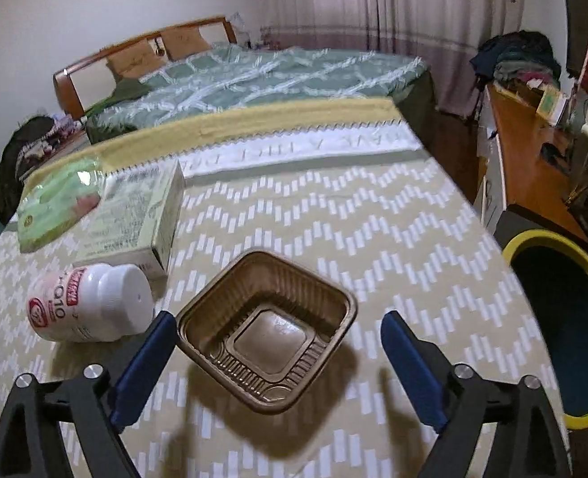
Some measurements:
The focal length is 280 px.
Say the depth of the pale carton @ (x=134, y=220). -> 17.0 cm
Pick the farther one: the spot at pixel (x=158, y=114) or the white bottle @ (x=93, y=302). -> the spot at pixel (x=158, y=114)
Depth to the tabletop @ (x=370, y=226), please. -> 19.3 cm
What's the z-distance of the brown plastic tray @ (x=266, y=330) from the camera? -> 14.3 cm
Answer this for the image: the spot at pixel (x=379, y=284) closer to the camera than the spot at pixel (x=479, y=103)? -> yep
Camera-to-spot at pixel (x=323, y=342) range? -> 13.6 cm
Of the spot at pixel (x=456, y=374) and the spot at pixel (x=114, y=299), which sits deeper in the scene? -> the spot at pixel (x=114, y=299)
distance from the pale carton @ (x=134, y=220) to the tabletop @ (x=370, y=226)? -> 16.9 cm
